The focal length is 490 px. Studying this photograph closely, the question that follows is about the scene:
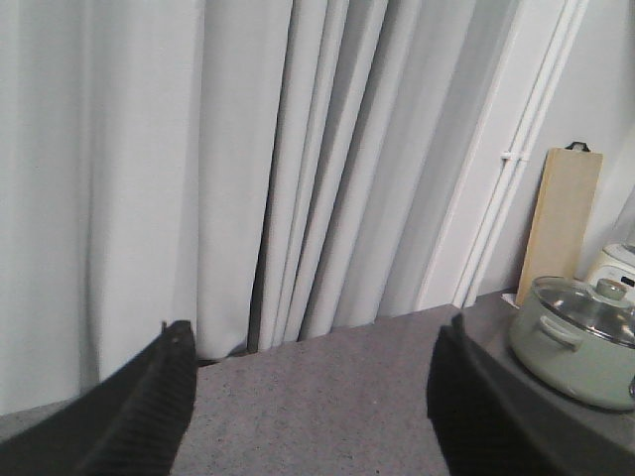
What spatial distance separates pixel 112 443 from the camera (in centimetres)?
6.6

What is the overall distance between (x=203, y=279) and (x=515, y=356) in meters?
0.607

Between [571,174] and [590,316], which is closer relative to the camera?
[590,316]

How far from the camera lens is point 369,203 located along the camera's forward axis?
0.830 metres

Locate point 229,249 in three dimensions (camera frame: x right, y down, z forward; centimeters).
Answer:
(-12.4, 4.3, 68.3)

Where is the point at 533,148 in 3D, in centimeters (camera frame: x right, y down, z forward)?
(44.9, -14.6, 102.9)

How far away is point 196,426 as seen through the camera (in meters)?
0.591

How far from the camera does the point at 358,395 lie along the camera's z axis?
716mm

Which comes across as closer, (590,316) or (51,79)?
(51,79)

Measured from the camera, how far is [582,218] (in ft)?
4.124

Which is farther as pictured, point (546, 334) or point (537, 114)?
point (537, 114)

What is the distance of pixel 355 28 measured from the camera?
0.666 m

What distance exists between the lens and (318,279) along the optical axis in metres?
0.818

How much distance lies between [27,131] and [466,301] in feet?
2.985

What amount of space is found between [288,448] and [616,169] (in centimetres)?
116.6

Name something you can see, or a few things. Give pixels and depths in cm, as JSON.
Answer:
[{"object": "pale green lidded pot", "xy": [575, 342], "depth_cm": 79.5}, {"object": "wooden board", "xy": [560, 214], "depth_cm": 117.3}]

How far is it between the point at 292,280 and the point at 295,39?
0.349 metres

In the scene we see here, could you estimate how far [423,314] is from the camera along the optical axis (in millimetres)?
1001
